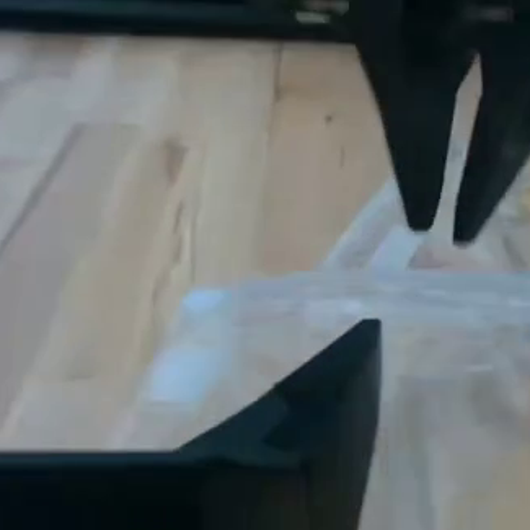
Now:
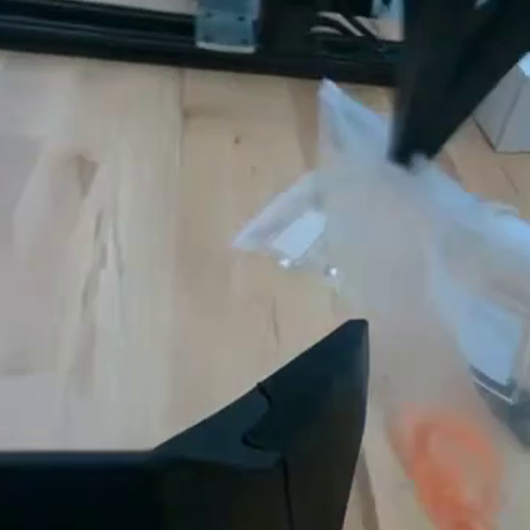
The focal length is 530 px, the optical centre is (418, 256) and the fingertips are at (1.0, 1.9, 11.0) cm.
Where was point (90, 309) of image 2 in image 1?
[158, 308]
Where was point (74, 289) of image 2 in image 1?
[147, 287]
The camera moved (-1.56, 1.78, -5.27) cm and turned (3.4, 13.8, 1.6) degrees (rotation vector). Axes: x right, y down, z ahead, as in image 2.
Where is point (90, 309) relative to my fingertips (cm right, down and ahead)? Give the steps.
Match in image 1: (158, 308)
Lens distortion: small
Corrected for the turn = (158, 308) rotated by (-3.4, -13.8, -1.6) degrees = (-27, 362)
Parallax in x = -27 - 90 = -117 px
Pixels from centre = -27 - 418 = -445 px
Depth = (focal length · move right - pixels from centre · move ahead) / parallax = (530 · (-1.56) - (-445) · (-5.27)) / (-117) = (-826.8 - 2345.15) / (-117) = -3171.95 / (-117) = 27.1 cm
Right of the camera ≈ -16.9 cm
Down from the camera ≈ 2.7 cm
Offset = (right, down, depth) - fingertips = (-16.9, 2.7, 27.1) - (1.0, 1.9, 11.0) = (-17.9, 0.8, 16.1) cm
Would closing now pinch that exact spot? no
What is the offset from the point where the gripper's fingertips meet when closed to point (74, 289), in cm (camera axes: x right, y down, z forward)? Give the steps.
Match in image 1: (147, 287)
Lens distortion: small
Corrected for the turn = (147, 287) rotated by (-3.4, -13.8, -1.6) degrees = (-42, 338)
Parallax in x = -42 - 74 = -116 px
Pixels from centre = -42 - 418 = -460 px
Depth = (focal length · move right - pixels from centre · move ahead) / parallax = (530 · (-1.56) - (-460) · (-5.27)) / (-116) = (-826.8 - 2424.2) / (-116) = -3251 / (-116) = 28.0 cm
Right of the camera ≈ -18.4 cm
Down from the camera ≈ 1.8 cm
Offset = (right, down, depth) - fingertips = (-18.4, 1.8, 28.0) - (1.0, 1.9, 11.0) = (-19.4, -0.1, 17.0) cm
Would closing now pinch that exact spot? no
